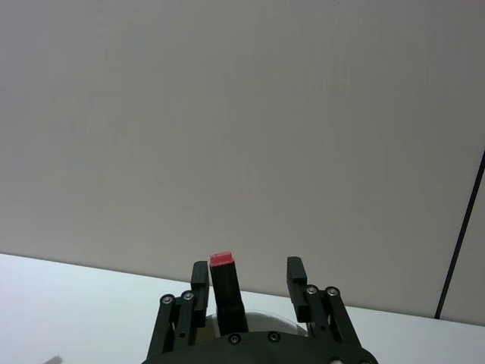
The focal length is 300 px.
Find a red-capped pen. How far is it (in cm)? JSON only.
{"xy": [223, 285], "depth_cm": 15.8}
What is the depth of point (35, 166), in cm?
35.3
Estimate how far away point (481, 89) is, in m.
0.23
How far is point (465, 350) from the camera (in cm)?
28.3
